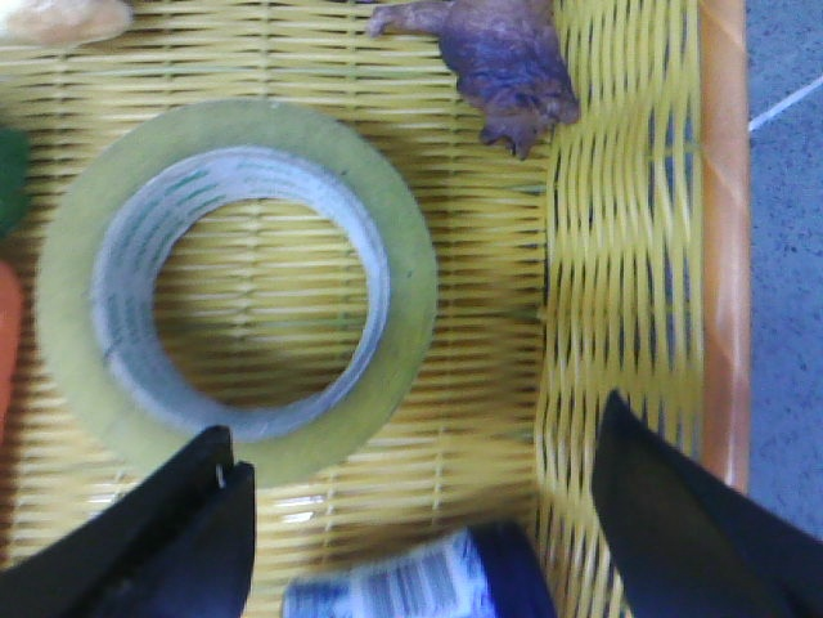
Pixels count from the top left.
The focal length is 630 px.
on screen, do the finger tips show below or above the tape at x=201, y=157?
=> Below.
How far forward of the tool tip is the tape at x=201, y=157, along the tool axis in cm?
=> ~8.7 cm.
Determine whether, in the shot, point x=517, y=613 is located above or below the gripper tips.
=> Below.
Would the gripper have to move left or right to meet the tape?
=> Left.
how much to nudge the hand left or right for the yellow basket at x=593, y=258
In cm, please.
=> Right: 6.0 cm.
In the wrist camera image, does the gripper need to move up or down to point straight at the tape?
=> Up.
